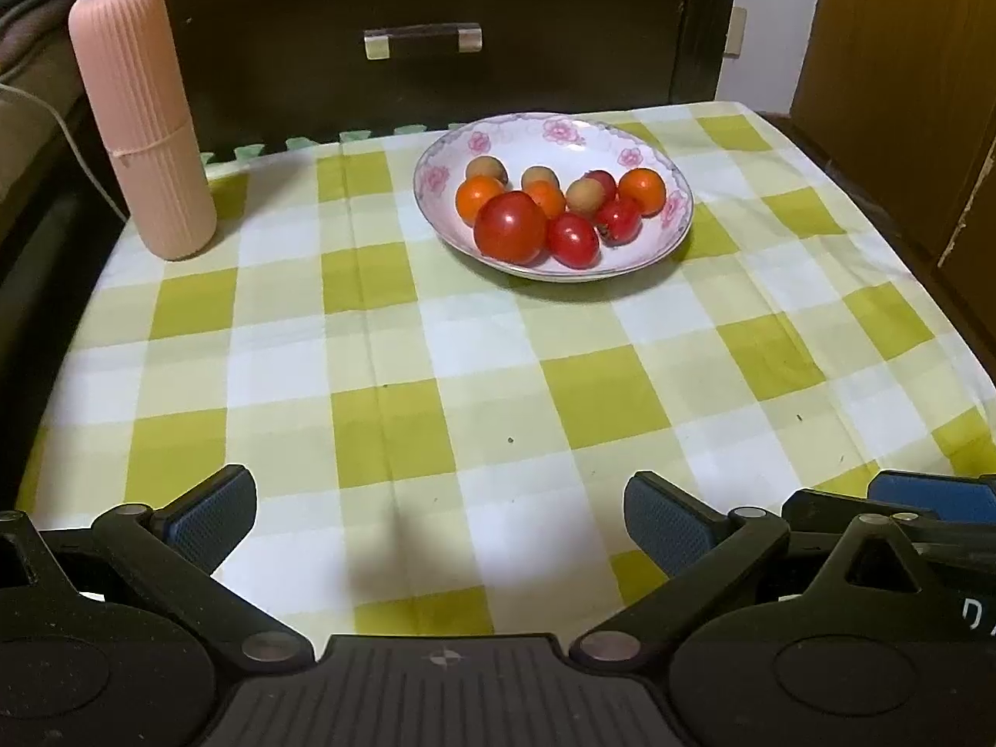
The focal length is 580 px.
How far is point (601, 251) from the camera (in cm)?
34.0
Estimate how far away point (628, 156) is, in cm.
38.2
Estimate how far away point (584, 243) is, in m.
0.318
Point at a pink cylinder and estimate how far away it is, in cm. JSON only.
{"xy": [118, 26], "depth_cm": 22.9}
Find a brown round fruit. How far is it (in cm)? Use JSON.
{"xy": [584, 196], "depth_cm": 33.4}
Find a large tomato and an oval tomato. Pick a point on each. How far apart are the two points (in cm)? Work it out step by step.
Large tomato: at (512, 227), depth ≈ 31.0 cm
Oval tomato: at (571, 238), depth ≈ 31.8 cm
Difference in the image plane ≈ 3.5 cm
Depth difference = 31.8 − 31.0 = 0.8 cm
Straight-line distance = √(difference in the image plane² + depth difference²) = √(3.5² + 0.8²) = 3.6 cm
